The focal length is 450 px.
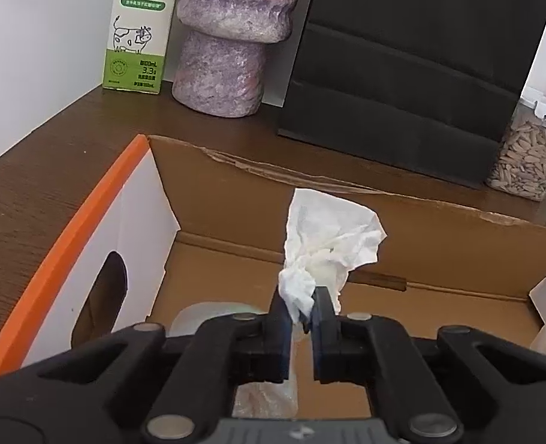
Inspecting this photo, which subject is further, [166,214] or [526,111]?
[526,111]

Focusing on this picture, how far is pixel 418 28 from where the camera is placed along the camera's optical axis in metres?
0.415

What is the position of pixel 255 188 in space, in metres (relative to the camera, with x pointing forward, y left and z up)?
(0.272, 0.011, 0.020)

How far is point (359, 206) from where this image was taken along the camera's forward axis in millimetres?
179

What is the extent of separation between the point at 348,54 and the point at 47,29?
1.459 feet

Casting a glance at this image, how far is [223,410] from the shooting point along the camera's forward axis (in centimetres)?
6.8

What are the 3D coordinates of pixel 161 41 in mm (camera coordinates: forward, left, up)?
(471, 130, 203)

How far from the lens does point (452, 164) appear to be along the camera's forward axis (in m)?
0.483

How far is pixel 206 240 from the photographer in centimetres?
29.0

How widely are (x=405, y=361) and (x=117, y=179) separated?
0.172m

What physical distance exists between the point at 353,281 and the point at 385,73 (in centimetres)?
25.2

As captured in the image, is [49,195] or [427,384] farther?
[49,195]

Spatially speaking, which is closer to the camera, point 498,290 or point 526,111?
point 498,290

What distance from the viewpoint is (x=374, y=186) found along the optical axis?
0.441 metres

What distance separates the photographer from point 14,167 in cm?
31.9

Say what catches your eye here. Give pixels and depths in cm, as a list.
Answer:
- black paper bag (426, 24): 41.3 cm
- wooden worktop (8, 192): 29.1 cm
- open cardboard box (426, 228): 28.3 cm
- purple vase (241, 6): 41.3 cm
- crumpled white tissue (327, 249): 16.3 cm

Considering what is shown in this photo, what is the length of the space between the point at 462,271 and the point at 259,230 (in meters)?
0.148

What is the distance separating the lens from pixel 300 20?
0.483m
